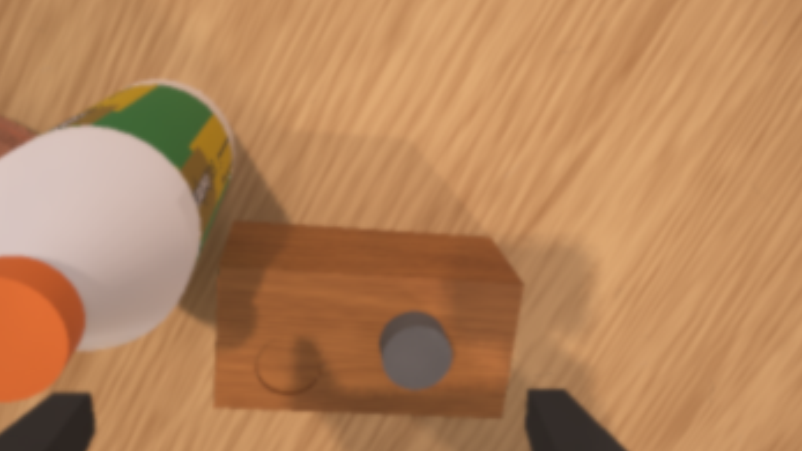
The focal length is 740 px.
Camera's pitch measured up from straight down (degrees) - 19°
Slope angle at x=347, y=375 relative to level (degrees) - 0°
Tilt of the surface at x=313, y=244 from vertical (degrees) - 0°
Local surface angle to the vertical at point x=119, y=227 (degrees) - 27°
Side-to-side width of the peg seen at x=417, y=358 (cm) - 2.9 cm
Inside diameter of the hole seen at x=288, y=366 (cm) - 2.8 cm
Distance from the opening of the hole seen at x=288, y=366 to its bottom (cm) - 0.3 cm
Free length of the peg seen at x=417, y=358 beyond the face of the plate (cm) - 1.4 cm
